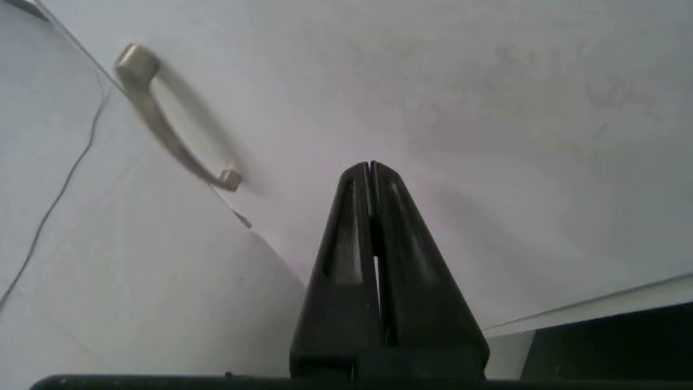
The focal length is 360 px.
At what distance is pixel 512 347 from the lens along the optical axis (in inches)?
28.76

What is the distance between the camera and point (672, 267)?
184mm

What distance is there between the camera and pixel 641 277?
0.671 ft

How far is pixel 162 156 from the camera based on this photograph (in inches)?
41.49

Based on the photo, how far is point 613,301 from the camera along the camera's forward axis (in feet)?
0.770

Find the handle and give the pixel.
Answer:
(159, 125)

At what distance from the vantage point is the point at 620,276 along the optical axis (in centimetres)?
21.4
